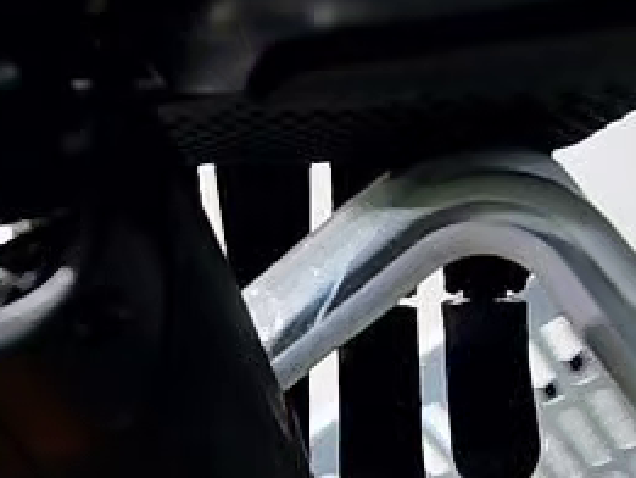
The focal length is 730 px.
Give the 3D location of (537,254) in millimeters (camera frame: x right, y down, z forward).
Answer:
(31, 2, 107)

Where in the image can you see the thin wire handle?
(607,328)

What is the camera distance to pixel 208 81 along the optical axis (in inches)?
2.49

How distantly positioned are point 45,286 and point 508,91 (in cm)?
4.5

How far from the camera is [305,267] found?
108mm

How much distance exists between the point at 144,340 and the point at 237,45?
2.4 centimetres

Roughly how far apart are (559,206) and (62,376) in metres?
0.07

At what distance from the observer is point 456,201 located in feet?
0.34

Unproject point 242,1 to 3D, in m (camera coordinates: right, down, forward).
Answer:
(-0.006, -0.017, 0.057)

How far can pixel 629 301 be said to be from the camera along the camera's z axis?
0.11 m

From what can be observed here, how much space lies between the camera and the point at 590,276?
10.6 centimetres

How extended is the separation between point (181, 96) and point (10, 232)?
0.02 metres

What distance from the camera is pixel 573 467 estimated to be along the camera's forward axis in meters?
0.34

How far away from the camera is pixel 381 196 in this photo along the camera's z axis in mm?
103

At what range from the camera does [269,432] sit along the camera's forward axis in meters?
0.07
